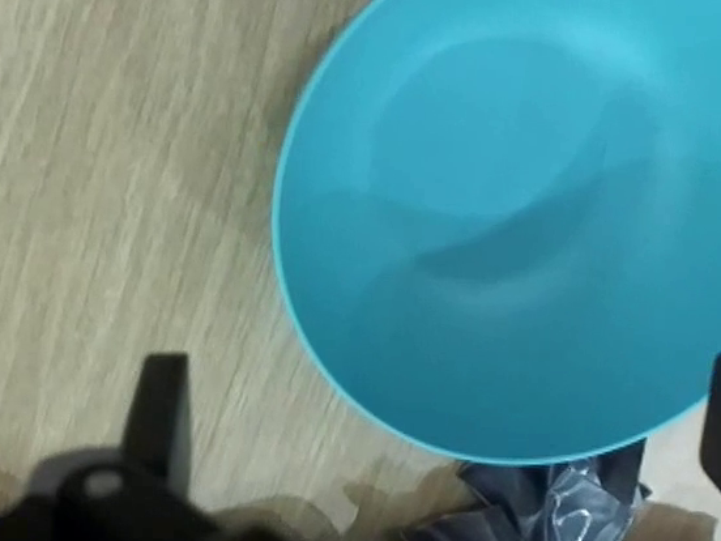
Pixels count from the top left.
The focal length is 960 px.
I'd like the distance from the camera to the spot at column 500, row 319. approximately 373 mm
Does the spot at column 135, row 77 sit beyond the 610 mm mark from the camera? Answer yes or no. no
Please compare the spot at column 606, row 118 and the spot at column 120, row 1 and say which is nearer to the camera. the spot at column 120, row 1
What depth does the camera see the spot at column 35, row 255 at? approximately 326 mm
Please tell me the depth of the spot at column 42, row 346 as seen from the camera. approximately 338 mm
